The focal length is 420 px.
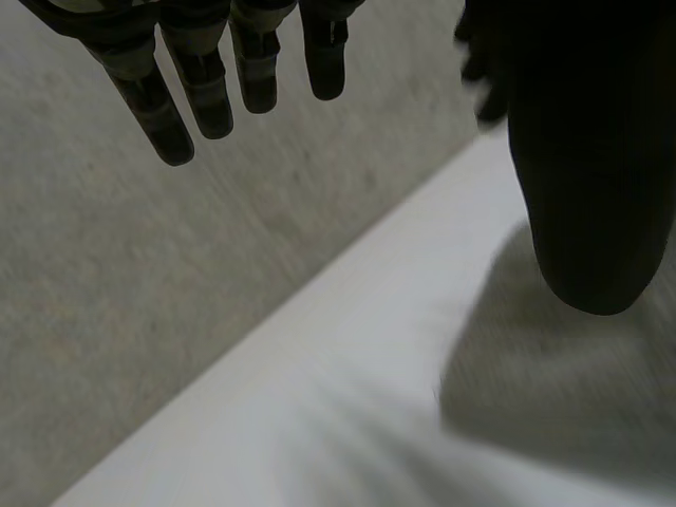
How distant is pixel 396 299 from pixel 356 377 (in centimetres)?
11.1

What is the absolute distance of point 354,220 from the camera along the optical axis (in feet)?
2.368

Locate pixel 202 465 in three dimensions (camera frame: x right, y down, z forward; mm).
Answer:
(-133, 202, 400)

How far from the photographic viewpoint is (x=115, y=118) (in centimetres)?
55.2

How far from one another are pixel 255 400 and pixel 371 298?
0.174m

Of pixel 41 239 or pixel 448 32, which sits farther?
pixel 448 32

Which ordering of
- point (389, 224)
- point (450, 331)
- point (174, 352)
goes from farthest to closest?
point (389, 224) > point (174, 352) > point (450, 331)

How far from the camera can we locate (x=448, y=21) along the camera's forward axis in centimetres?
79.9

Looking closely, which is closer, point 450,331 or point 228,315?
point 450,331

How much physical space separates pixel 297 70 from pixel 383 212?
27.9 centimetres

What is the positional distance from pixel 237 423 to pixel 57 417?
28.1 cm

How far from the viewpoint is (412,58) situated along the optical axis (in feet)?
2.508

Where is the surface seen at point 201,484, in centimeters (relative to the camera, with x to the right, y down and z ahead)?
(-12.6, 20.8, 37.6)

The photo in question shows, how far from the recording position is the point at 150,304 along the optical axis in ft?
1.899

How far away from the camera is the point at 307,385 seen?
16.33 inches

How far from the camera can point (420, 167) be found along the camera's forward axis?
78.3 centimetres

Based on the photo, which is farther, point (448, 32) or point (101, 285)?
point (448, 32)

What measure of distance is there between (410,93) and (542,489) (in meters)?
0.699

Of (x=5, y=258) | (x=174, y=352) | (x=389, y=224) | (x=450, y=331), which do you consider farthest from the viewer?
(x=389, y=224)

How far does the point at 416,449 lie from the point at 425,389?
0.051m

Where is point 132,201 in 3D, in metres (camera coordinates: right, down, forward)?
(-0.282, -0.077, 0.564)

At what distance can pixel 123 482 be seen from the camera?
1.531 feet

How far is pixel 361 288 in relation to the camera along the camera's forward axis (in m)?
0.537
